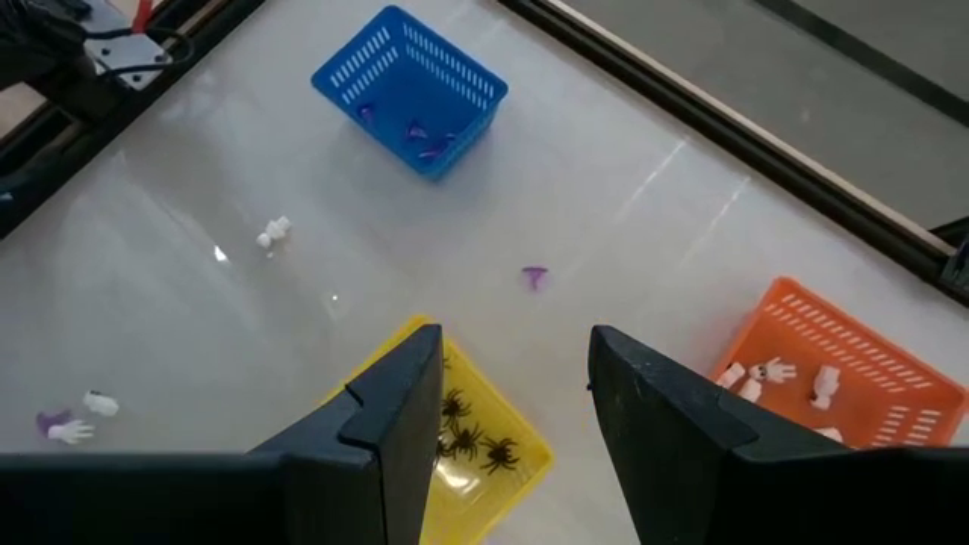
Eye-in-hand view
Lateral shift needed to align the end effector with the orange basket at (897, 401) in centimetres? Return JSON. Count right as positive.
=> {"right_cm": 32.2}
For the yellow basket at (479, 491), what's the left/right correction for the gripper in centimetres? Return JSON. Use signs: + is right.
=> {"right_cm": -1.3}
Along the gripper's pointing direction, would the yellow basket at (479, 491) lie beyond a 40 cm advance? Return JSON.
=> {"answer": false}
Determine if the end effector, advanced 40 cm along its pointing direction, would still be short of the orange basket at (897, 401). Return JSON.
=> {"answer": false}
